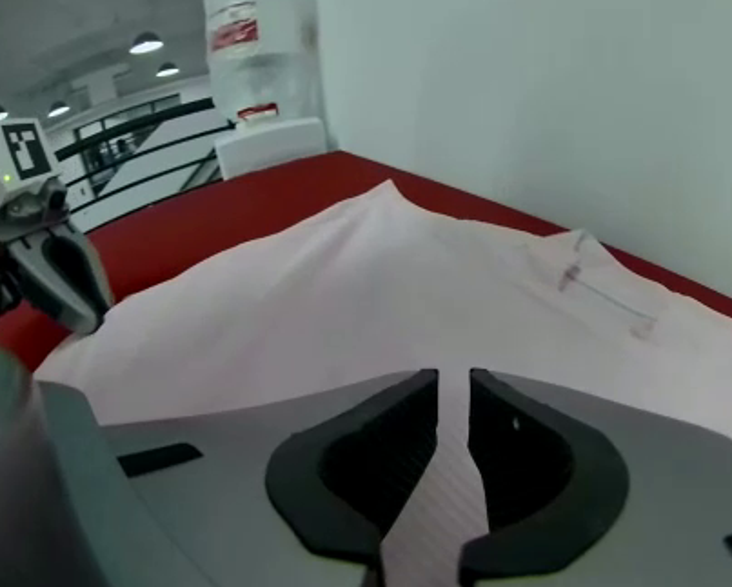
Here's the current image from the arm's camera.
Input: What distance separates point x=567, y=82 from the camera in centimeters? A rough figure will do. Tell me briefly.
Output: Seen from the camera, point x=567, y=82 lies at a depth of 17 cm.
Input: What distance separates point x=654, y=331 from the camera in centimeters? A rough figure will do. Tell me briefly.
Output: Seen from the camera, point x=654, y=331 lies at a depth of 12 cm.
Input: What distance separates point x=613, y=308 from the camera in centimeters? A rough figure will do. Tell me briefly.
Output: Seen from the camera, point x=613, y=308 lies at a depth of 15 cm.
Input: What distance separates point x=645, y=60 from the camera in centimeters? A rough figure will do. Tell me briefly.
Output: Seen from the camera, point x=645, y=60 lies at a depth of 9 cm.
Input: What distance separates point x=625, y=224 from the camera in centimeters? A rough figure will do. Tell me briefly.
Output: Seen from the camera, point x=625, y=224 lies at a depth of 18 cm.
